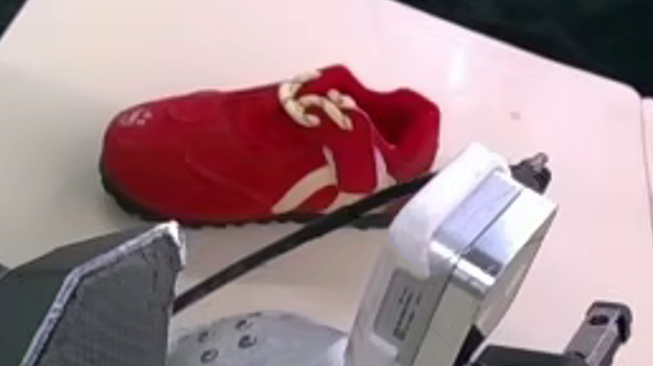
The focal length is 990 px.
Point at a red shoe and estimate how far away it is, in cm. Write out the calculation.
Pixel: (290, 151)
Edges: (106, 183), (438, 121)
Span in pixels = sqrt((438 - 106)^2 + (183 - 121)^2) = 338 px
True span ≈ 16.6 cm
Distance from the camera = focal length * true span / span in pixels = 990 * 16.6 / 338 = 48.6 cm
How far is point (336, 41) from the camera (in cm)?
63.1
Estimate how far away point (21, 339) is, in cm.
7.2
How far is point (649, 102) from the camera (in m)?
0.710
